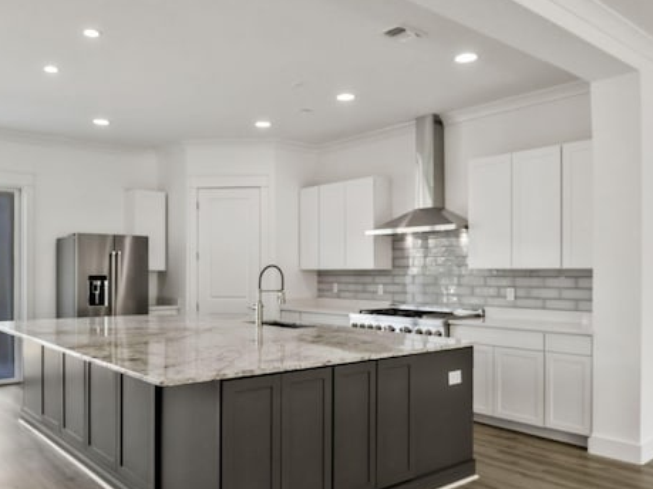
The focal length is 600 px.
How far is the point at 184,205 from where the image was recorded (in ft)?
22.5

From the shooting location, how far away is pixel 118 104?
5.30 meters

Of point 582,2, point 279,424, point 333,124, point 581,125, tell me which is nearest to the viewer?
point 279,424

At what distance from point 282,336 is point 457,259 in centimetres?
261

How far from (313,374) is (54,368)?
2336 mm

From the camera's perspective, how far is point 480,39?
3925 millimetres

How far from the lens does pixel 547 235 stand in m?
4.84

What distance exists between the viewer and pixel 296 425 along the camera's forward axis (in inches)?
113

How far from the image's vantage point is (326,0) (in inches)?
130

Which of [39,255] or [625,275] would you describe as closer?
[625,275]

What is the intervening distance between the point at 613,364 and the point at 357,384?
2039mm

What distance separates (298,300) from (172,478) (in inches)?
167

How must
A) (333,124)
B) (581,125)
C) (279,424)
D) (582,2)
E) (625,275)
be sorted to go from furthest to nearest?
(333,124)
(581,125)
(625,275)
(582,2)
(279,424)

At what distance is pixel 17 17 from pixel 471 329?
12.9 feet

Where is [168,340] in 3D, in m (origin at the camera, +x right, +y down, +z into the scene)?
(-0.94, 0.57, 3.51)

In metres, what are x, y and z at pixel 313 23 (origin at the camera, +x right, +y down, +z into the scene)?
(-0.08, -1.33, 3.62)

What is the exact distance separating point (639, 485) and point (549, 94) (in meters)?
3.05

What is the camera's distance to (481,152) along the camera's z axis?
5.66 meters

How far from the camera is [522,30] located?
330 cm

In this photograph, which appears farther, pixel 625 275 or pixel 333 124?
pixel 333 124

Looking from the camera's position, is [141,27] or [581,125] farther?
[581,125]

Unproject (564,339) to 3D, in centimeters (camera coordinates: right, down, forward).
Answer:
(169, 68, 441)

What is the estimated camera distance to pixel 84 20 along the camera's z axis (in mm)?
3468
